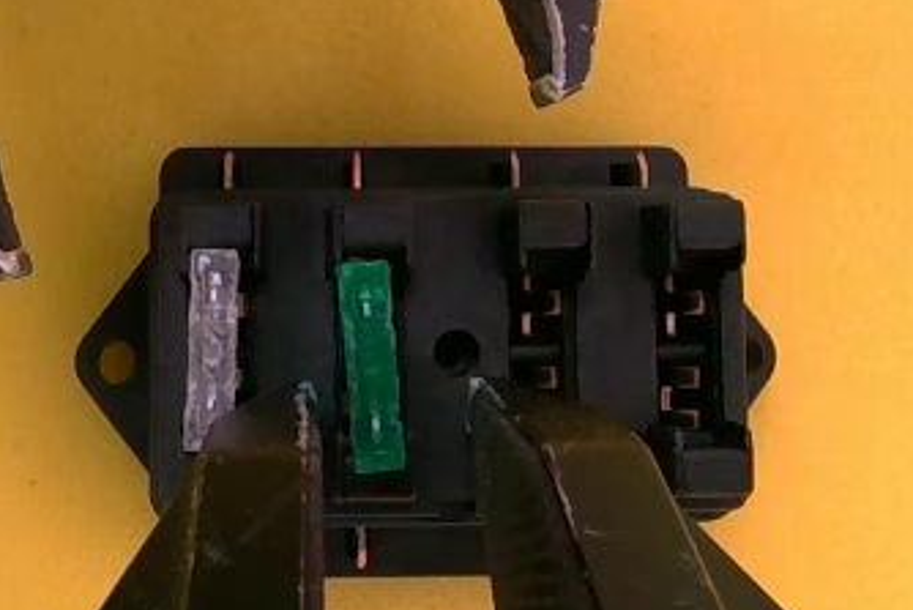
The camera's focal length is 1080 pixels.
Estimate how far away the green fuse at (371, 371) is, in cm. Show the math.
Actual span ≈ 2.2 cm
Edges: (362, 262), (380, 472)
Span in pixels = √((380 - 362)² + (472 - 262)²) = 211 px
Distance = focal length × actual span / span in pixels = 1080 × 2.2 / 211 = 11.3 cm
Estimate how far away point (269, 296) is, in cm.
11.4
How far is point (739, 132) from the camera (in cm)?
13.5
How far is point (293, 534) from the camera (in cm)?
7.1
